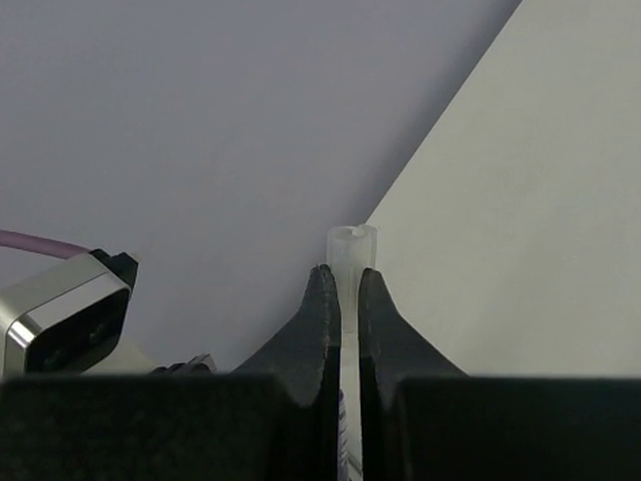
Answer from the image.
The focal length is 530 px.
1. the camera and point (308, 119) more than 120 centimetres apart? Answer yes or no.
No
